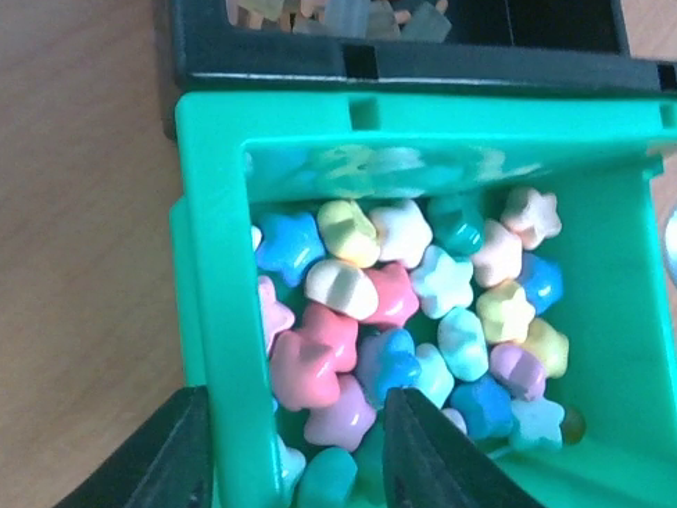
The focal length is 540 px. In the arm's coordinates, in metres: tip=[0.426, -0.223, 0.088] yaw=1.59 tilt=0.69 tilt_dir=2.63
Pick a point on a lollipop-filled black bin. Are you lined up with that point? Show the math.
Lollipop-filled black bin: pixel (534, 14)
Where the gripper would land, going straight down: (208, 374)
Offset right in the image: about 0.121 m
Offset up in the image: about 0.131 m
Image right, in the arm's axes = (cos(yaw), sin(yaw)) = (cos(1.59), sin(1.59)) = (-0.019, 1.000)
Image up, in the arm's axes = (-sin(yaw), cos(yaw)) = (-1.000, -0.019)
Move = offset right * image right + offset up * image up = 0.121 * (-0.019, 1.000) + 0.131 * (-1.000, -0.019) = (-0.133, 0.119) m
Goal = tip + move = (0.426, -0.223) + (-0.133, 0.119) = (0.293, -0.104) m
Distance to move = sqrt((-0.133)^2 + 0.119^2) = 0.178 m
Lined up (within 0.02 m)? 0.178 >= 0.02, so no
